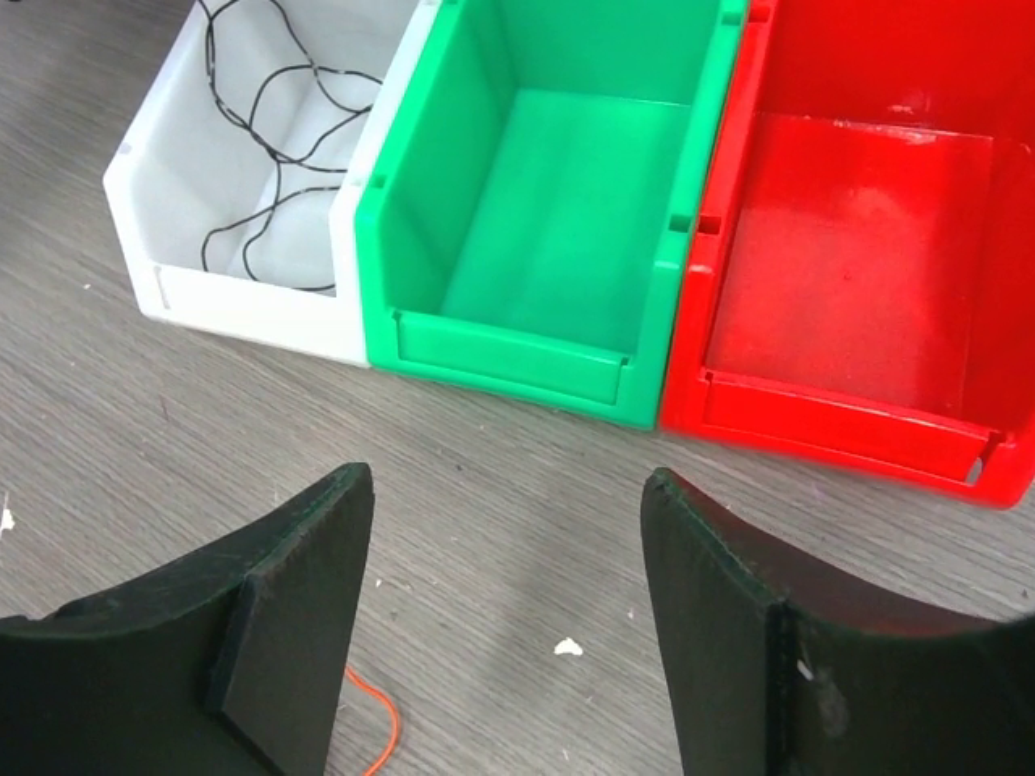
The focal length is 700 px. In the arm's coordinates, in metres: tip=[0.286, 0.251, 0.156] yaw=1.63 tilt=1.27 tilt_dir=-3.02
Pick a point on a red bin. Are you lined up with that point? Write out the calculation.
Red bin: at (893, 343)
Where the gripper would land if it went straight down: (578, 574)
Gap right in the image ≈ 0.131 m
Gap up in the image ≈ 0.085 m
Image right, in the arm's axes = (cos(yaw), sin(yaw)) = (cos(1.63), sin(1.63)) = (-0.059, 0.998)
Image up, in the arm's axes = (-sin(yaw), cos(yaw)) = (-0.998, -0.059)
Move = gap right × image right + gap up × image up = 0.131 × (-0.059, 0.998) + 0.085 × (-0.998, -0.059) = (-0.093, 0.126) m
Goal = tip + move = (0.286, 0.251) + (-0.093, 0.126) = (0.193, 0.377) m
Distance to move = √((-0.093)² + 0.126²) = 0.157 m
Lined up (within 0.02 m)? 0.157 ≥ 0.02, so no
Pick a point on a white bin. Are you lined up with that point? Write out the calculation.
White bin: at (193, 173)
Where the gripper would land if it went straight down: (578, 574)
Gap right in the image ≈ -0.167 m
Gap up in the image ≈ 0.178 m
Image right, in the arm's axes = (cos(yaw), sin(yaw)) = (cos(1.63), sin(1.63)) = (-0.059, 0.998)
Image up, in the arm's axes = (-sin(yaw), cos(yaw)) = (-0.998, -0.059)
Move = gap right × image right + gap up × image up = -0.167 × (-0.059, 0.998) + 0.178 × (-0.998, -0.059) = (-0.168, -0.177) m
Goal = tip + move = (0.286, 0.251) + (-0.168, -0.177) = (0.118, 0.074) m
Distance to move = √((-0.168)² + (-0.177)²) = 0.244 m
Lined up (within 0.02 m)? 0.244 ≥ 0.02, so no
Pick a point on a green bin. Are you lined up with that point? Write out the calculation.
Green bin: at (531, 201)
Where the gripper would land if it went straight down: (578, 574)
Gap right in the image ≈ -0.015 m
Gap up in the image ≈ 0.173 m
Image right, in the arm's axes = (cos(yaw), sin(yaw)) = (cos(1.63), sin(1.63)) = (-0.059, 0.998)
Image up, in the arm's axes = (-sin(yaw), cos(yaw)) = (-0.998, -0.059)
Move = gap right × image right + gap up × image up = -0.015 × (-0.059, 0.998) + 0.173 × (-0.998, -0.059) = (-0.172, -0.025) m
Goal = tip + move = (0.286, 0.251) + (-0.172, -0.025) = (0.114, 0.226) m
Distance to move = √((-0.172)² + (-0.025)²) = 0.174 m
Lined up (within 0.02 m)? 0.174 ≥ 0.02, so no
